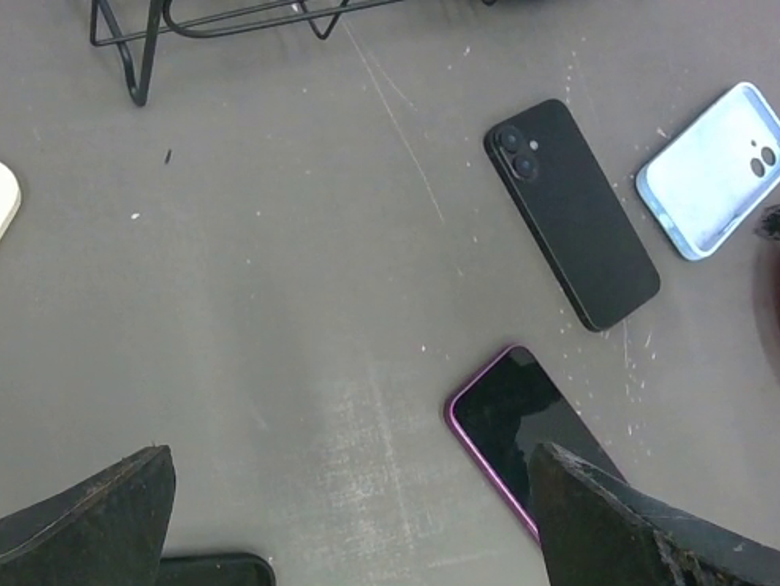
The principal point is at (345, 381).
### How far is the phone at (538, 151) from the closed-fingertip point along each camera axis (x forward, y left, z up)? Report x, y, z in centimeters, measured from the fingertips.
[24.3, -12.2, 16.6]

